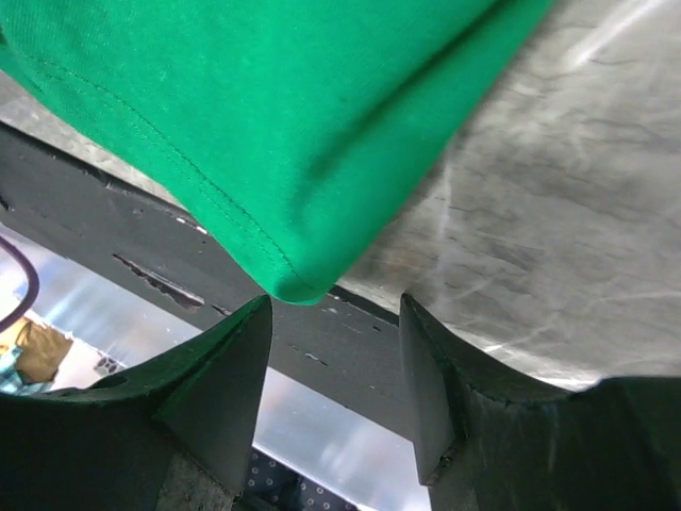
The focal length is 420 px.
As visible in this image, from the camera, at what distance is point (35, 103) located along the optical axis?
0.548ft

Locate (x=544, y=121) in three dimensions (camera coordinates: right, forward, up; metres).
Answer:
(0.037, 0.080, 0.025)

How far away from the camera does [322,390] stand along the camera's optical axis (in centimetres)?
24.9

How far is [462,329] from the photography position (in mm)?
144

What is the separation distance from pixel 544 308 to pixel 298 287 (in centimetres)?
8.2

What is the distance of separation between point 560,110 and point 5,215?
0.356 meters

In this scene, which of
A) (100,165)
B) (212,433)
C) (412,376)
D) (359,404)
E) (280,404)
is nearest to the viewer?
(212,433)

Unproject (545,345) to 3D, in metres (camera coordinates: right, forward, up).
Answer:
(0.061, 0.129, -0.029)

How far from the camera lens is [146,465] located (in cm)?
6.2

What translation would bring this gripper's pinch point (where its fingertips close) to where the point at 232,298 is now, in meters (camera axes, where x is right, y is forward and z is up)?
(-0.054, 0.063, -0.004)

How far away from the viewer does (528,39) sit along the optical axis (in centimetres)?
7.1

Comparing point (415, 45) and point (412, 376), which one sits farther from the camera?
point (412, 376)

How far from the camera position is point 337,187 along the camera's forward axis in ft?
0.359

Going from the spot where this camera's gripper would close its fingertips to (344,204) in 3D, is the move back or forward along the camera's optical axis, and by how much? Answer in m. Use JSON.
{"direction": "back", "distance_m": 0.036}

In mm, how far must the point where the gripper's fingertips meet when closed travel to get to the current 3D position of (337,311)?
25

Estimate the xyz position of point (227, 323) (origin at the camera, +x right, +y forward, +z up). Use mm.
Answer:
(-33, 115, -19)

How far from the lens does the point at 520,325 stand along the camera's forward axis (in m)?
0.128

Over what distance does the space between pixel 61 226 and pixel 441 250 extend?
0.805 ft

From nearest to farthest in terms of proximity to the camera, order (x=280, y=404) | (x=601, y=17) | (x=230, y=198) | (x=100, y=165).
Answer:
(x=601, y=17)
(x=230, y=198)
(x=100, y=165)
(x=280, y=404)

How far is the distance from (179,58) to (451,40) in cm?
7.1

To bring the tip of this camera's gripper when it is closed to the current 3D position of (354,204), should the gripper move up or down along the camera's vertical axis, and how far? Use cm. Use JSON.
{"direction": "up", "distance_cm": 3.1}

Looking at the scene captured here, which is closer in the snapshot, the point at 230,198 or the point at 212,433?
the point at 212,433

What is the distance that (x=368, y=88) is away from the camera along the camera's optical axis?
0.081 metres

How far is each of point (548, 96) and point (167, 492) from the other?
97mm

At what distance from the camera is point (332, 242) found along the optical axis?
0.421 ft

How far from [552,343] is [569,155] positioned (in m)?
0.067
